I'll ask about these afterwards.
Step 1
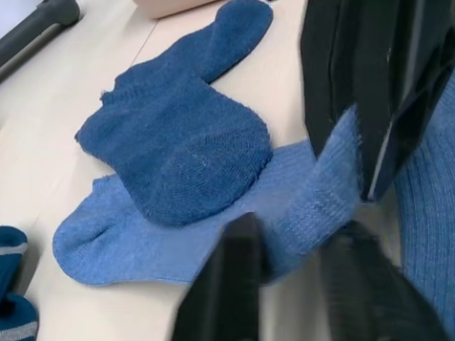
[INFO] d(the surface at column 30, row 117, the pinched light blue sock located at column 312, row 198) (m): 0.404
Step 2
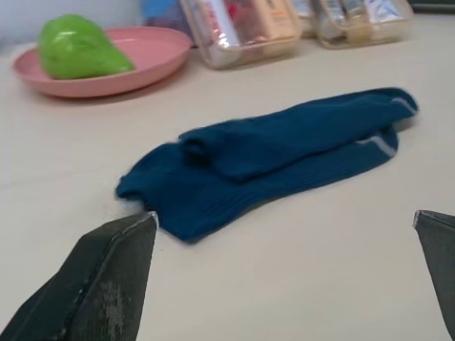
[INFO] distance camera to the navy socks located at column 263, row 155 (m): 0.282
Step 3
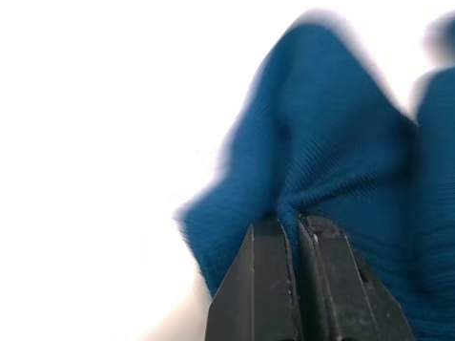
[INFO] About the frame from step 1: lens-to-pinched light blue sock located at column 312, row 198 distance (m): 0.076
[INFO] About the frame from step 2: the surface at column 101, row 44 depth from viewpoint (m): 0.409
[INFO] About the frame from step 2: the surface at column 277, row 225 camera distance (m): 0.235
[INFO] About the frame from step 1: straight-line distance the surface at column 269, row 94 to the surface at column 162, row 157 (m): 0.073
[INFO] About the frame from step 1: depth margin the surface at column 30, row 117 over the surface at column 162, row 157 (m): 0.206
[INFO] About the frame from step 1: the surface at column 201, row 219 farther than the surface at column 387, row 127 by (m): 0.100
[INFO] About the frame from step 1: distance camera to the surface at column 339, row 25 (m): 0.092
